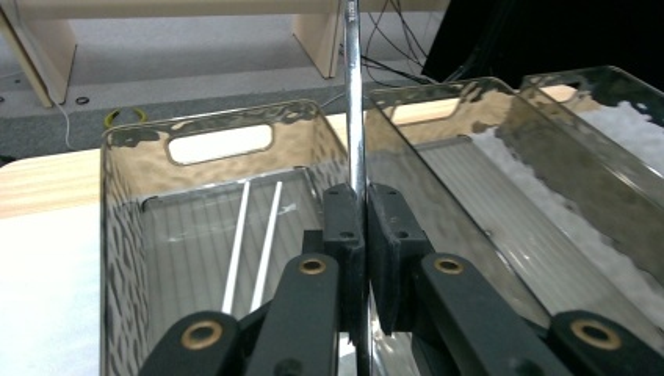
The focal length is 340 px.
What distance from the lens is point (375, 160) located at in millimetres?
313

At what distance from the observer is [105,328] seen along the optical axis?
148 millimetres

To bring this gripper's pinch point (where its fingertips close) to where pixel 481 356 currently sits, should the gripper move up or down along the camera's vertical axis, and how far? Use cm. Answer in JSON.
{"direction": "down", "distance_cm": 1.6}

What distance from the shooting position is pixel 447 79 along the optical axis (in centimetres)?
148.8

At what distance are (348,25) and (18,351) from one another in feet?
0.851

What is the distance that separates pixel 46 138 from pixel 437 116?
1.441 metres

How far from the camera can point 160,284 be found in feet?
0.778

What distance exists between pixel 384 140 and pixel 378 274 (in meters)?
0.219

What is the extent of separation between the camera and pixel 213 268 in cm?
24.9

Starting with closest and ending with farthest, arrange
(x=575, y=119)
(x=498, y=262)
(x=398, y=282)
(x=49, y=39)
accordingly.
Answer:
1. (x=398, y=282)
2. (x=498, y=262)
3. (x=575, y=119)
4. (x=49, y=39)

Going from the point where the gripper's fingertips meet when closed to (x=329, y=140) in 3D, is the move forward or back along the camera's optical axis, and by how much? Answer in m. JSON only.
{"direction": "forward", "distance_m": 0.146}

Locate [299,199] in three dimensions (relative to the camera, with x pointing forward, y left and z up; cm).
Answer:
(30.3, 2.8, -1.0)

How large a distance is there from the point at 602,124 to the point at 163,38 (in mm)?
1997

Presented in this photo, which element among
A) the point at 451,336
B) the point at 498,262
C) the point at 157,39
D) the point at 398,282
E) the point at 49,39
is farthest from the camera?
the point at 157,39

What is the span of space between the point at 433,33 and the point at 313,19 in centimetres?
69.2

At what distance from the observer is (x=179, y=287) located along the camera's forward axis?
0.777 ft

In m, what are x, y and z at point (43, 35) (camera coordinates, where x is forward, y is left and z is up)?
(1.288, 1.102, 0.585)

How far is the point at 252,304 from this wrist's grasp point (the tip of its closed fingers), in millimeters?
154

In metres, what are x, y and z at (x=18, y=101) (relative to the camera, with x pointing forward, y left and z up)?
(1.337, 1.242, 0.346)

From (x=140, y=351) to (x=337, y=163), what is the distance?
0.170 m

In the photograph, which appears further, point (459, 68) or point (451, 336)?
point (459, 68)

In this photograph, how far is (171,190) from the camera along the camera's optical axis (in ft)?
0.952

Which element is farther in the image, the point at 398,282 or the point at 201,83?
the point at 201,83

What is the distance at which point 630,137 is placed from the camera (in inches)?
16.10

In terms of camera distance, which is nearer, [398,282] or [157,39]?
[398,282]

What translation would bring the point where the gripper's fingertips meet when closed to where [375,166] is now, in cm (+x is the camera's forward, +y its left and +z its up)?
(20.2, -3.1, 2.7)

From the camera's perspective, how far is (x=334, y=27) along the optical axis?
1.550m
